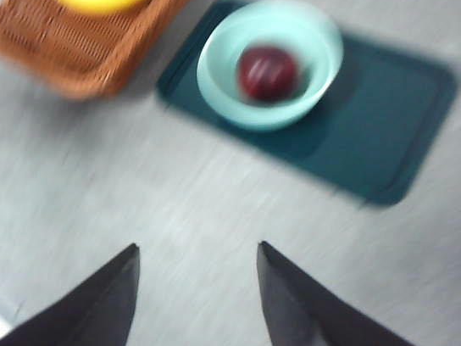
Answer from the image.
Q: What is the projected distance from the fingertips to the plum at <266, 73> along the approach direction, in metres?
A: 0.240 m along the approach axis.
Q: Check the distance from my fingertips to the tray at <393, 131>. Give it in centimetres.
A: 29.0 cm away.
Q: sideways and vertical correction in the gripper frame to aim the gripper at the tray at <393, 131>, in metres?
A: It's 0.177 m right and 0.026 m down in the gripper's frame.
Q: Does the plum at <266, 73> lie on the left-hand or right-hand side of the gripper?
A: Should be right.
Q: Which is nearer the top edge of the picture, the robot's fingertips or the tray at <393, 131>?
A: The tray at <393, 131> is nearer the top of the picture than the robot's fingertips.
